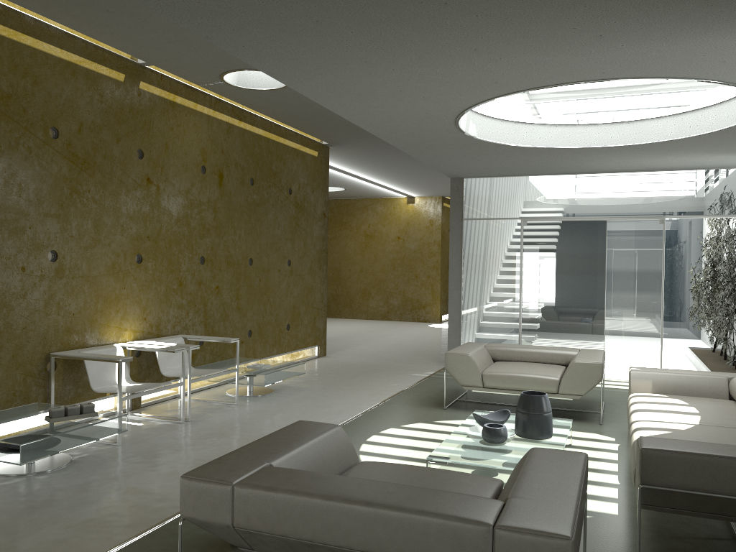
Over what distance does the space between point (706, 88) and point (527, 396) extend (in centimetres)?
316

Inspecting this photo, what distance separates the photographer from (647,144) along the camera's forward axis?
651 centimetres

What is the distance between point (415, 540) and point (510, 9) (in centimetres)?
253

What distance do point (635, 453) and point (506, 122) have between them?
3.96 m

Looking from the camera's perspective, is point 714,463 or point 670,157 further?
point 670,157

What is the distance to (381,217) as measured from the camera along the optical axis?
1710cm

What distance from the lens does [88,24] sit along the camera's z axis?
16.7ft

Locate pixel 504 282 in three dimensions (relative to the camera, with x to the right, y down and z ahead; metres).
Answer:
(1.89, 0.09, 8.84)

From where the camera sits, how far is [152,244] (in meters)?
6.29

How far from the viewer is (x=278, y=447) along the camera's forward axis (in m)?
2.87

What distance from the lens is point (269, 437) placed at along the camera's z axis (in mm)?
3041

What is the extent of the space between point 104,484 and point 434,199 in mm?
13403

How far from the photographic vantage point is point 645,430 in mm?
3923

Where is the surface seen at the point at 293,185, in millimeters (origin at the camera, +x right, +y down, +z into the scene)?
(-1048, -1281, 8982)

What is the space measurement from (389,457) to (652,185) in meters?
5.49

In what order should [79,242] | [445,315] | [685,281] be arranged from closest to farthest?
[79,242] < [685,281] < [445,315]

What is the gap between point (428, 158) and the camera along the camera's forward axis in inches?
296

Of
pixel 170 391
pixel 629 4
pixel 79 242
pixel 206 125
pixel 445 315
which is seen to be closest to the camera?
pixel 629 4

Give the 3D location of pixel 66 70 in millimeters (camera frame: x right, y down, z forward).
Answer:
(-2493, -1703, 5271)

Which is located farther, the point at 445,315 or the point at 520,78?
the point at 445,315

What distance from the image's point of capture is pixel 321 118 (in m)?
8.18

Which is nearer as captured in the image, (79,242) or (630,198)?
(79,242)

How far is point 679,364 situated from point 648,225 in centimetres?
287
